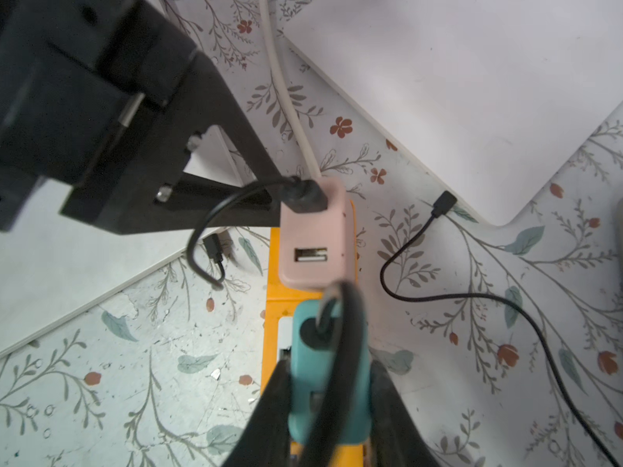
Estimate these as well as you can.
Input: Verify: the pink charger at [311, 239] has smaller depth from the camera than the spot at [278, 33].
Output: yes
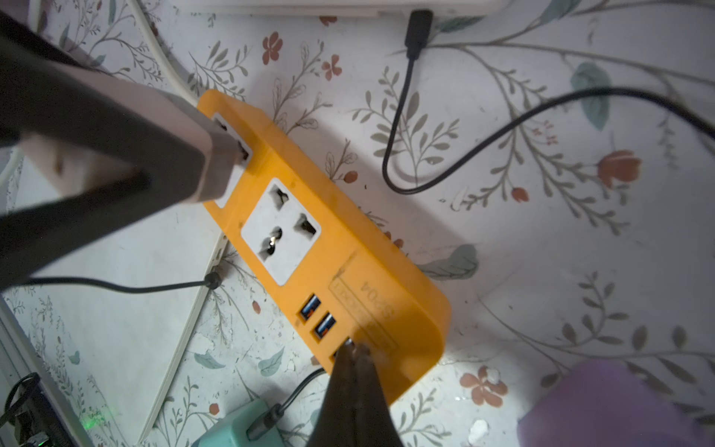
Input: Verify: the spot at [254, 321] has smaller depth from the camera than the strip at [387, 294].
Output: no
